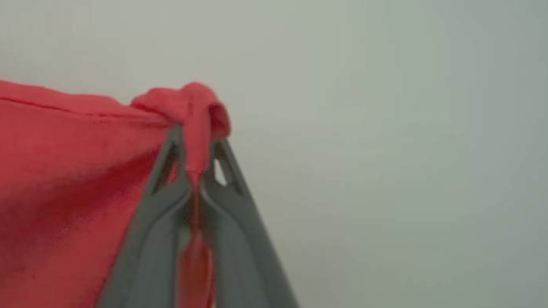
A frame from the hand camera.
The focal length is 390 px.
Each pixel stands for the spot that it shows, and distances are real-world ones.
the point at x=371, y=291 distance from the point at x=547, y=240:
108 millimeters.
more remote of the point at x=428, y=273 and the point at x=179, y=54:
The point at x=428, y=273.
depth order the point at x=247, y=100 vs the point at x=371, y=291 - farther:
The point at x=371, y=291.
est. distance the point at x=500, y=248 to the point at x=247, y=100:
179 millimeters.
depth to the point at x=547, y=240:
264 millimeters.
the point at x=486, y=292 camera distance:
284 millimeters.
